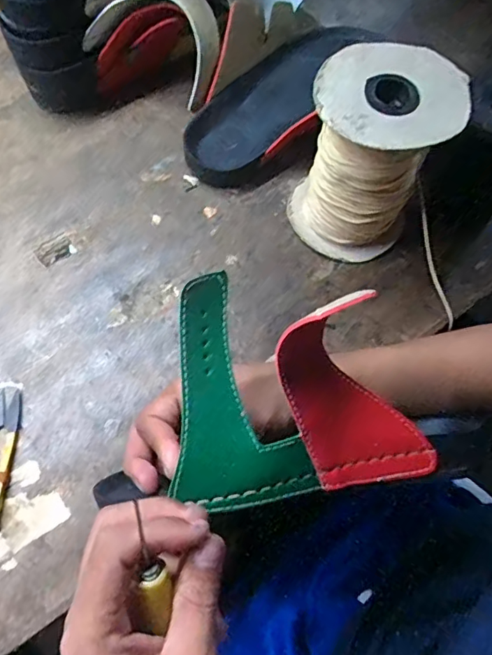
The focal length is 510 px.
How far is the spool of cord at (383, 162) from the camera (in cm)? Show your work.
Edges: (429, 48), (308, 246)
Real size ≈ 19.0 cm
Apparent size = √((429 − 308)² + (246 − 48)²) = 232 px
Distance = focal length × real size ÷ apparent size = 510 × 19.0 ÷ 232 = 41.8 cm
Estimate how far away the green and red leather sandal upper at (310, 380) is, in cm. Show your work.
Edges: (178, 454), (436, 454)
Real size ≈ 14.9 cm
Apparent size = 436 − 178 = 258 px
Distance = focal length × real size ÷ apparent size = 510 × 14.9 ÷ 258 = 29.5 cm
